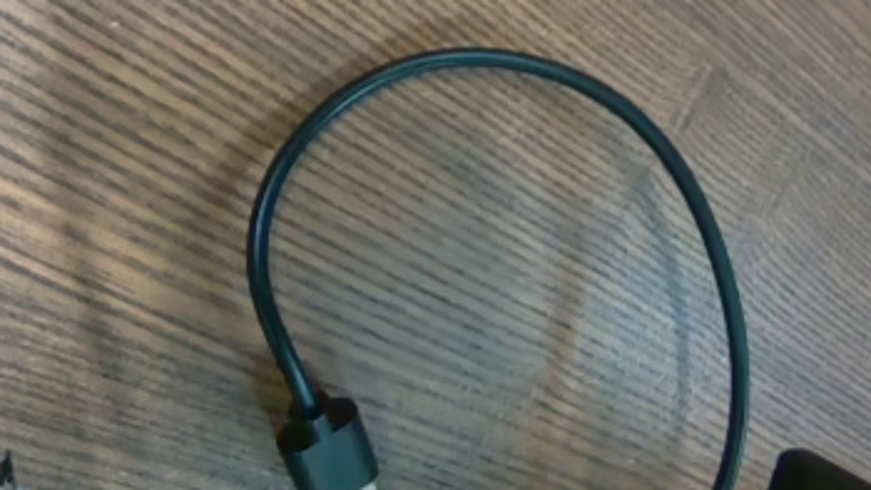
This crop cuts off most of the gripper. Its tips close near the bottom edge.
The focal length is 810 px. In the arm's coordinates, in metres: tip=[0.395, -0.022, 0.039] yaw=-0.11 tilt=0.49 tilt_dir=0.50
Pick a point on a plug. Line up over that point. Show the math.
Plug: pixel (324, 443)
Where the gripper would land: (273, 347)
Error right in the picture ≈ 0.008 m
Error up in the picture ≈ -0.018 m
Picture right, in the arm's axes = (cos(yaw), sin(yaw)) = (cos(-0.11), sin(-0.11)) = (0.994, -0.110)
Picture up, in the arm's axes = (-sin(yaw), cos(yaw)) = (0.110, 0.994)
Move = error right · picture right + error up · picture up = 0.008 · (0.994, -0.110) + (-0.018) · (0.110, 0.994) = (0.006, -0.019) m
Target = tip + move = (0.395, -0.022) + (0.006, -0.019) = (0.401, -0.041) m
Length of the move = √(0.006² + (-0.019)²) = 0.01992 m
Lined up before the move (within 0.02 m)? 0.01992 < 0.02, so yes
